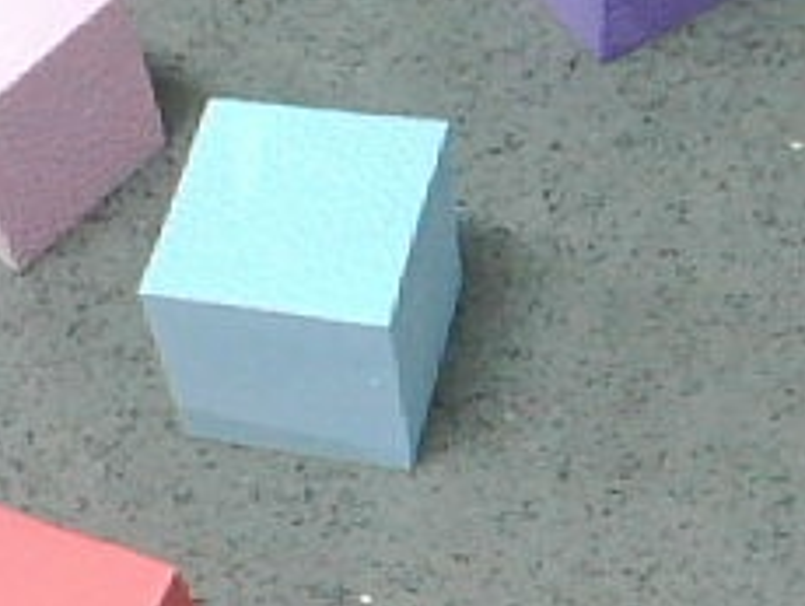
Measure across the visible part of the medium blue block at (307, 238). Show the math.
Physical size ≈ 8.2 cm
Edge pixels: (276, 445), (327, 109)
Apparent size = √((327 - 276)² + (445 - 109)²) = 340 px
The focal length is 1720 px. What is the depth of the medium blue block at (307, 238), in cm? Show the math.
Distance = focal length · physical size / apparent size = 1720 · 8.2 / 340 = 41.5 cm
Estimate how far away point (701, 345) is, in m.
0.433
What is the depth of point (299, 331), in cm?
38.7
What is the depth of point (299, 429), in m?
0.425
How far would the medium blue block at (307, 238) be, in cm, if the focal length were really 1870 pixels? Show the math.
Distance = focal length · physical size / apparent size = 1870 · 8.2 / 340 = 45.1 cm
